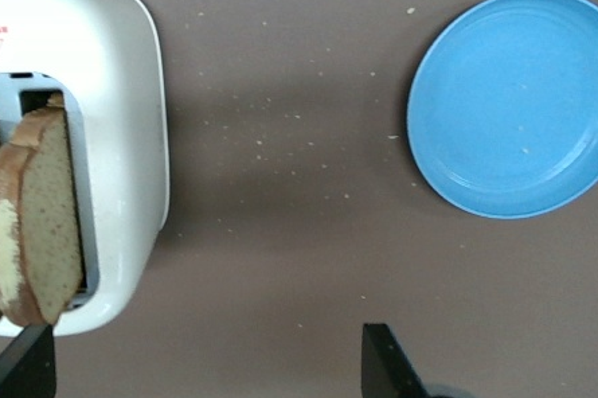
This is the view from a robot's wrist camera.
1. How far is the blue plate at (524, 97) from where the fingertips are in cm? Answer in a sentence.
The blue plate at (524, 97) is 40.2 centimetres away.
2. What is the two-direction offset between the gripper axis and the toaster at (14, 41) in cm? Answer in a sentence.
Translate 11.5 centimetres to the left and 10.4 centimetres up.
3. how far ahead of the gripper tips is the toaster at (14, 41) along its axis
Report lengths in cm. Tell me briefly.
12.7 centimetres from the fingertips.
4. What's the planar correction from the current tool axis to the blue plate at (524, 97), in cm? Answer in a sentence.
To line the gripper up with the blue plate at (524, 97) in its own frame, it should move 25.8 centimetres to the right and 7.2 centimetres up.
